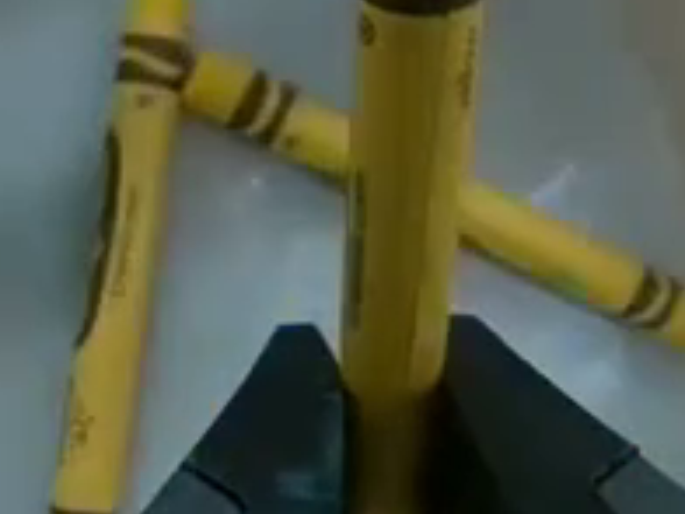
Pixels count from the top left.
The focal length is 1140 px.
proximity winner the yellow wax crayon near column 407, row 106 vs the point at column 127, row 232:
the yellow wax crayon near column 407, row 106
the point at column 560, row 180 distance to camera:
0.164 metres
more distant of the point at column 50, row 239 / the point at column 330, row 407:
the point at column 50, row 239
